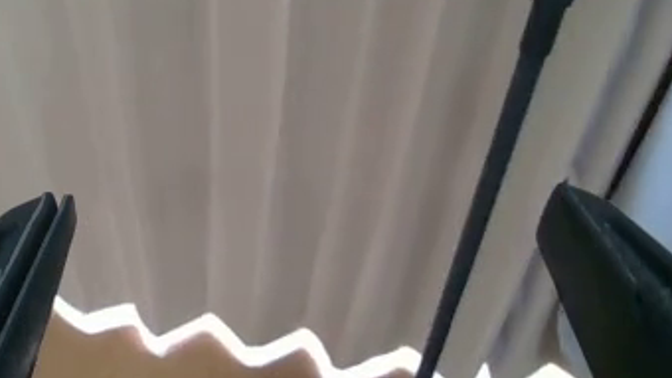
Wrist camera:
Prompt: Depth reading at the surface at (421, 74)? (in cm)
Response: Depth: 86.4 centimeters.

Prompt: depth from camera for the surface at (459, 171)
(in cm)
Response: It's 98.7 centimeters away.

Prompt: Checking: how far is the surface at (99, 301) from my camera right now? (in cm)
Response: 122.9 centimeters from the camera.

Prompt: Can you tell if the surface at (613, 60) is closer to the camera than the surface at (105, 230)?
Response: Yes

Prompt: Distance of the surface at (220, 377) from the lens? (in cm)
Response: 119.5 centimeters, roughly.

